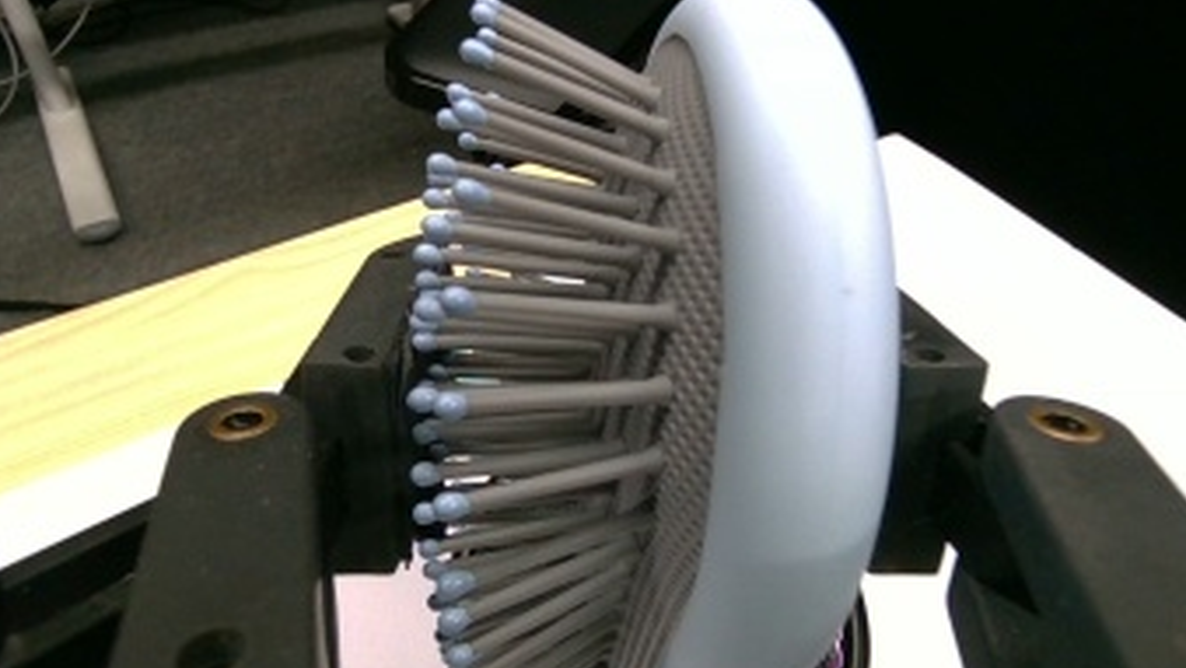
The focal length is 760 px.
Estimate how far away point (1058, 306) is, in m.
0.383
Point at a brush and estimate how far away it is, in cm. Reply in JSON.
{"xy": [652, 400], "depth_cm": 8.0}
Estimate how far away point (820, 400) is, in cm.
6.4
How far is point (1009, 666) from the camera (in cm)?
6.8
